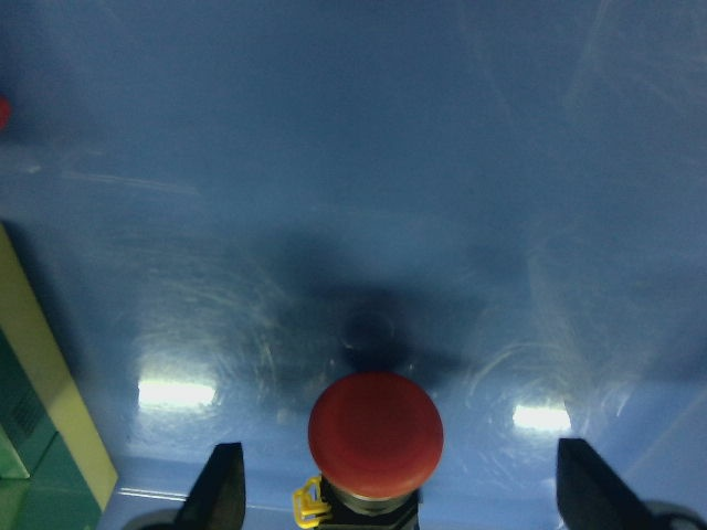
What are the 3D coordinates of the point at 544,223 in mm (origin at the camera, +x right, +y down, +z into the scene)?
(46, -11, 127)

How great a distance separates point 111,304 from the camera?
5.67 inches

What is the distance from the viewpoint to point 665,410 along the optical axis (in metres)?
0.17

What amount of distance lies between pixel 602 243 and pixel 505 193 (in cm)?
3.1

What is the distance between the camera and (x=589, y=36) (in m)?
0.10

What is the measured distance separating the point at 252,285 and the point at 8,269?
6.1cm

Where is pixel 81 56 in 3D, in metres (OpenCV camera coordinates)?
(-0.055, -0.042, 0.103)

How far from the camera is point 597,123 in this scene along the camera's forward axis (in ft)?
0.36

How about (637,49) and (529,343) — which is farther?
(529,343)

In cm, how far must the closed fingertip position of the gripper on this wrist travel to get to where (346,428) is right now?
2.7

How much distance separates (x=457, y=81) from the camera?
0.11 meters

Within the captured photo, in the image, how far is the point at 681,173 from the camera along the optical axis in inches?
4.67

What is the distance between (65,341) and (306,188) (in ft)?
0.30

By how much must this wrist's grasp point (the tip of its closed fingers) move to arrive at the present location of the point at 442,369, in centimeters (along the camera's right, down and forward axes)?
(1.5, -2.5, 0.1)

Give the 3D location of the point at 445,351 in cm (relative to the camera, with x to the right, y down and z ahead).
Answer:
(2.7, 2.6, 15.6)

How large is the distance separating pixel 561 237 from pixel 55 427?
0.15m

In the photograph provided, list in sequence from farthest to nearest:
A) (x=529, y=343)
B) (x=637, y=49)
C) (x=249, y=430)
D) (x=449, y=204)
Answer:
(x=249, y=430) > (x=529, y=343) > (x=449, y=204) > (x=637, y=49)

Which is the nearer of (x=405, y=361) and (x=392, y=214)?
(x=392, y=214)

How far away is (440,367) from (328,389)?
1.41 inches

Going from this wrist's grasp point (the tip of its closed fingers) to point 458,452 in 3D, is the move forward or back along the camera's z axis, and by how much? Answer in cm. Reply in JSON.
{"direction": "forward", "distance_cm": 2.8}

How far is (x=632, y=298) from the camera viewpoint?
0.14 m

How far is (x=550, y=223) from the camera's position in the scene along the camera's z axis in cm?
12.7

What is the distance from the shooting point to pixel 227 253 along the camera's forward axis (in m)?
0.13

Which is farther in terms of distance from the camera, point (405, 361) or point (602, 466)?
point (405, 361)

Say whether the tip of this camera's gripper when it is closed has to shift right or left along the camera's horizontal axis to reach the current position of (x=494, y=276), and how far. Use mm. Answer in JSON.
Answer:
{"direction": "right", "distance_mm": 25}

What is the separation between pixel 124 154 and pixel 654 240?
0.428 feet

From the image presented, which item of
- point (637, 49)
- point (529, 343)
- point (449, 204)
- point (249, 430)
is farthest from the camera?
point (249, 430)
